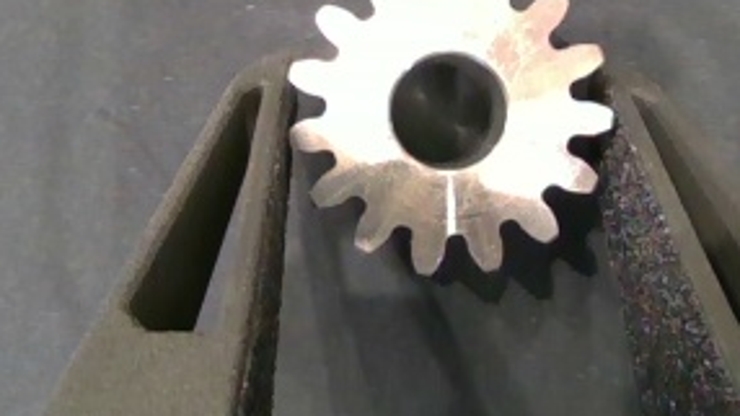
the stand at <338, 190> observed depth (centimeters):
not found
